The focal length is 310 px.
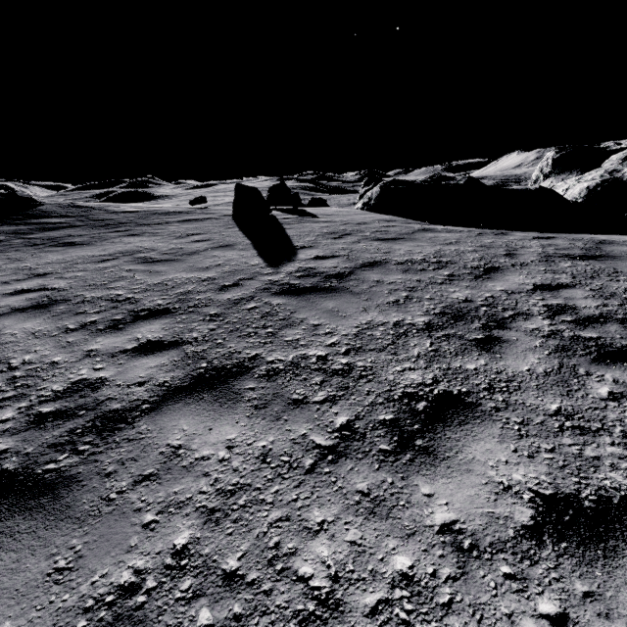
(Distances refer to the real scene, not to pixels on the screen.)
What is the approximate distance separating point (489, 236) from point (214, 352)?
7908 millimetres

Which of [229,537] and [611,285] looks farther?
[611,285]

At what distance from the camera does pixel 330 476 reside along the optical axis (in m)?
2.12

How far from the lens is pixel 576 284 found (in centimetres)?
496

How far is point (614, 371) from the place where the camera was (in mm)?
2975

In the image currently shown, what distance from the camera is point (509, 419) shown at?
250cm

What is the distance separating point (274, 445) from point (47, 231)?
548 inches

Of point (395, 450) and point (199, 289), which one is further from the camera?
point (199, 289)

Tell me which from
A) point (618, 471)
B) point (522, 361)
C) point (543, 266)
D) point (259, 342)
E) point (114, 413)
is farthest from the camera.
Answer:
point (543, 266)

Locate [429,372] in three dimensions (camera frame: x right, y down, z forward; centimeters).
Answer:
(115, 59, 311)

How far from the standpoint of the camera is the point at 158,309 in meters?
4.85

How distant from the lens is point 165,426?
8.61ft

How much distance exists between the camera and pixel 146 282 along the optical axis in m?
5.99

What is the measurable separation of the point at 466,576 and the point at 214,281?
211 inches

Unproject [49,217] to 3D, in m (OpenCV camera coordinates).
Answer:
(-12.47, -4.56, 14.81)

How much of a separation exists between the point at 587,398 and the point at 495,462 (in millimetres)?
1243

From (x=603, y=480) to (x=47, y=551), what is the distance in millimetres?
3395

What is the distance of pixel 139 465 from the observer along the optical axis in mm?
2283

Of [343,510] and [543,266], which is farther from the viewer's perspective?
[543,266]

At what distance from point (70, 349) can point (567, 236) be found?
11.2 metres

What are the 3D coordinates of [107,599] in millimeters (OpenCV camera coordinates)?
(-1035, 1433, 1573)

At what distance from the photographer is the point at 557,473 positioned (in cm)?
206

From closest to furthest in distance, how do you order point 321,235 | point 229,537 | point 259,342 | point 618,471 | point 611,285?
1. point 229,537
2. point 618,471
3. point 259,342
4. point 611,285
5. point 321,235
